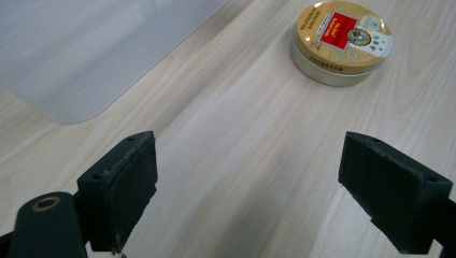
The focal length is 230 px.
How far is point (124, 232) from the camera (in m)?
0.069
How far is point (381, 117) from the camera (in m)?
0.167
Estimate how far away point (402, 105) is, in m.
0.172
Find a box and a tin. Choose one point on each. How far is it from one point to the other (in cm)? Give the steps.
Box: pixel (81, 48), depth ≈ 19.1 cm
Tin: pixel (341, 42), depth ≈ 16.6 cm
Offset in the image plane ≈ 20.2 cm
Depth offset = 19.1 − 16.6 = 2.5 cm
Straight-line distance = √(offset in the image plane² + depth offset²) = √(20.2² + 2.5²) = 20.4 cm
